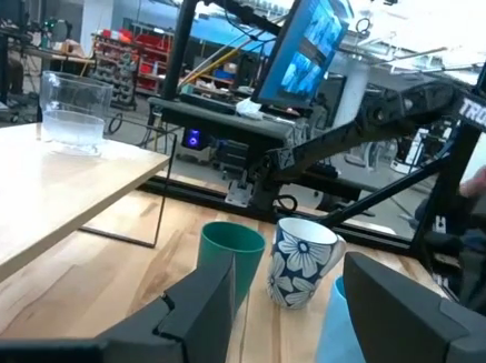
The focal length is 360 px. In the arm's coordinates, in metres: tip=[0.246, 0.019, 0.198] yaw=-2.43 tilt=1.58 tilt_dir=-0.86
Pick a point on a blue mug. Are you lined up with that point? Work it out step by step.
Blue mug: at (307, 245)
Going straight down, the gripper lands: below the image
Gap right in the image: about 0.090 m
Gap up in the image: about 0.326 m
Image right, in the arm's axes = (cos(yaw), sin(yaw)) = (cos(-2.43), sin(-2.43)) = (-0.757, -0.653)
Image up, in the arm's axes = (-sin(yaw), cos(yaw)) = (0.653, -0.757)
Move = gap right * image right + gap up * image up = 0.090 * (-0.757, -0.653) + 0.326 * (0.653, -0.757) = (0.145, -0.306) m
New position = tip + move = (0.246, 0.019) + (0.145, -0.306) = (0.391, -0.287) m
Distance to move = sqrt(0.145^2 + (-0.306)^2) = 0.339 m
Lined up (within 0.02 m)? 0.339 >= 0.02, so no
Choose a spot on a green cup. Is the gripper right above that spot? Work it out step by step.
Green cup: at (234, 234)
Going straight down, the gripper lands: below the image
Gap right in the image: about -0.006 m
Gap up in the image: about 0.324 m
Image right, in the arm's axes = (cos(yaw), sin(yaw)) = (cos(-2.43), sin(-2.43)) = (-0.757, -0.653)
Image up, in the arm's axes = (-sin(yaw), cos(yaw)) = (0.653, -0.757)
Move = gap right * image right + gap up * image up = -0.006 * (-0.757, -0.653) + 0.324 * (0.653, -0.757) = (0.216, -0.241) m
New position = tip + move = (0.246, 0.019) + (0.216, -0.241) = (0.462, -0.222) m
Distance to move = sqrt(0.216^2 + (-0.241)^2) = 0.324 m
Lined up (within 0.02 m)? 0.324 >= 0.02, so no
